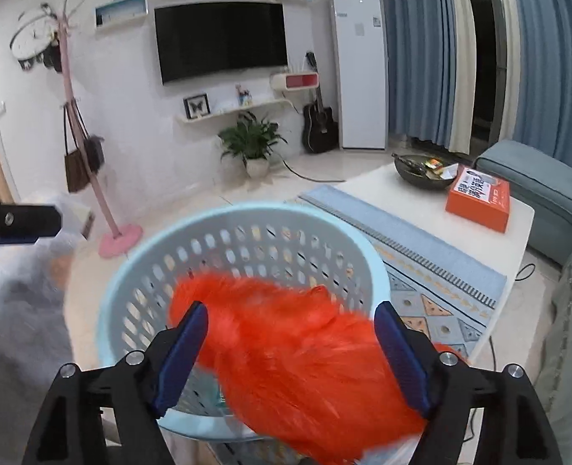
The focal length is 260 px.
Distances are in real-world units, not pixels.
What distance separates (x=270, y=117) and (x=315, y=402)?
7.591 feet

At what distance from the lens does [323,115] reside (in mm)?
2362

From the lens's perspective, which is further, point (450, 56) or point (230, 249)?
point (450, 56)

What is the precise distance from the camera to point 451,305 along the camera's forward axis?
441 millimetres

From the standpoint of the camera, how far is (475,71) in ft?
4.836

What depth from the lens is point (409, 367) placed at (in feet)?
0.232

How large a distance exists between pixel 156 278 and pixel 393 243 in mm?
555

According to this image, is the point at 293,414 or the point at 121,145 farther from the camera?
the point at 121,145

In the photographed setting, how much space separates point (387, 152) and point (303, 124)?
890 mm

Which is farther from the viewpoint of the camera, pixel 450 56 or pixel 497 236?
pixel 450 56

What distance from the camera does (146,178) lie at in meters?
1.698

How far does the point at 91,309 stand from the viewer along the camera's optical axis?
3.410 feet

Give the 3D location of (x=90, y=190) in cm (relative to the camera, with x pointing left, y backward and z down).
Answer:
(138.7, -144.0, -30.9)

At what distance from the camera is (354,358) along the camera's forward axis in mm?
102

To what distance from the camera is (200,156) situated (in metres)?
1.899

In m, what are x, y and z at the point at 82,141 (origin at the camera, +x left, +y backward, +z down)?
(1.203, -1.105, -0.547)

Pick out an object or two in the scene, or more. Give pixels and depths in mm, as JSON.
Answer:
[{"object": "dark bowl", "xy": [424, 172], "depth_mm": 841}, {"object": "orange box", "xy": [478, 199], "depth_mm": 634}]

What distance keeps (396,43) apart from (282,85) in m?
1.274
